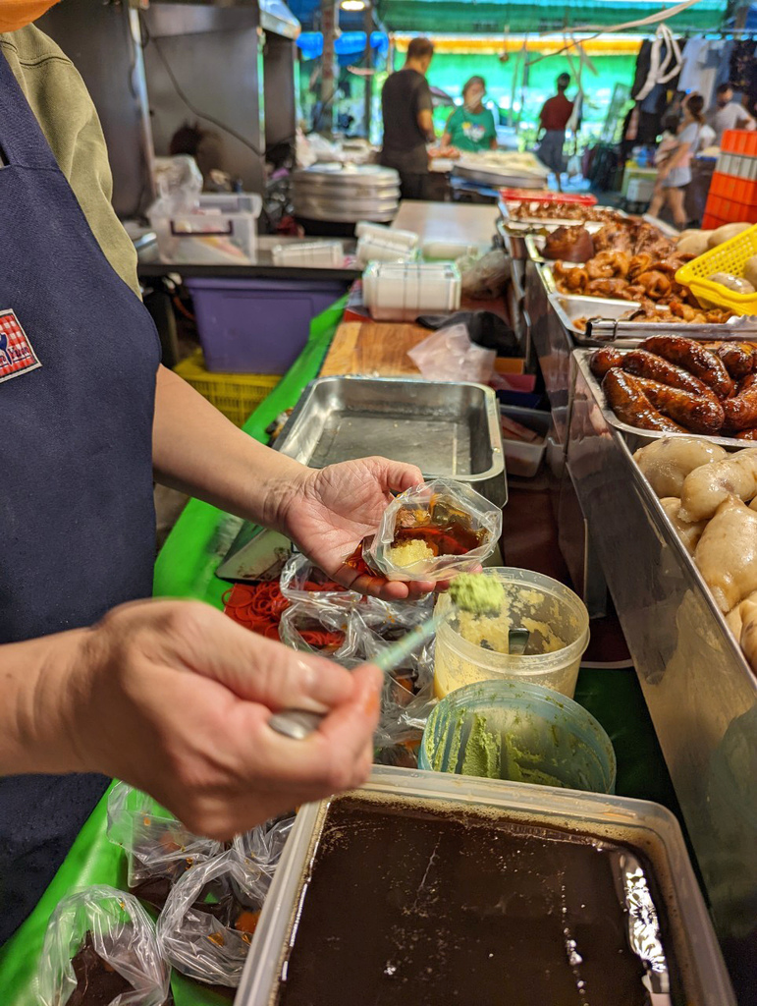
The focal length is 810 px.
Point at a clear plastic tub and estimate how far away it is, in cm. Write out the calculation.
Position in the image: (518, 738)
Edges: (426, 723), (614, 754)
Span in pixels = sqrt((614 - 426)**2 + (754 - 723)**2) = 191 px
Physical span ~ 12.6 cm
Depth = focal length * physical span / span in pixels = 810 * 12.6 / 191 = 53.4 cm
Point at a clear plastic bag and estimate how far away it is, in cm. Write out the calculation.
Position in the image: (213, 919)
Edges: (190, 977), (238, 854)
Span in pixels = sqrt((238 - 190)**2 + (977 - 854)**2) = 132 px
Physical span ~ 8.5 cm
Depth = focal length * physical span / span in pixels = 810 * 8.5 / 132 = 52.2 cm
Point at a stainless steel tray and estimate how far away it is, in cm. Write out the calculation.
Position in the image: (402, 427)
Edges: (293, 414), (500, 442)
Span in pixels = sqrt((500 - 293)**2 + (442 - 414)**2) = 209 px
Physical span ~ 25.5 cm
Depth = focal length * physical span / span in pixels = 810 * 25.5 / 209 = 98.8 cm
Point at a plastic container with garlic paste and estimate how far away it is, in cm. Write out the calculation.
Position in the image: (518, 611)
Edges: (434, 659), (587, 619)
Span in pixels = sqrt((587 - 434)**2 + (659 - 619)**2) = 158 px
Physical span ~ 11.6 cm
Depth = focal length * physical span / span in pixels = 810 * 11.6 / 158 = 59.5 cm
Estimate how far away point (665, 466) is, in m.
0.608
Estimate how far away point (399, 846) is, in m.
0.473
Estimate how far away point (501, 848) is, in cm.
47.0
